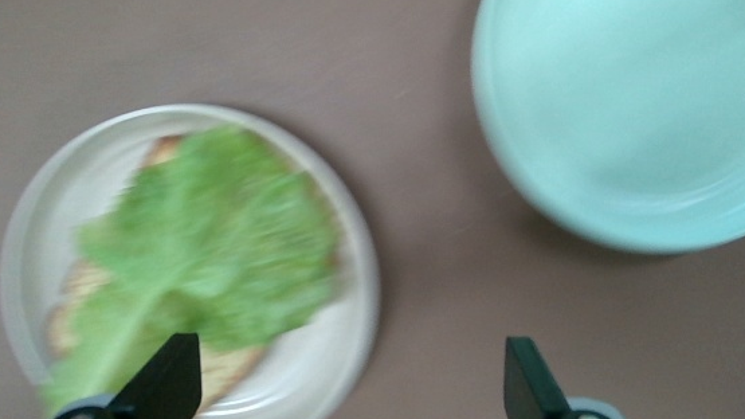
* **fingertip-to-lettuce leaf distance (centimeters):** 12
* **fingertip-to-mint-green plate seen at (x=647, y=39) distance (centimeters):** 23
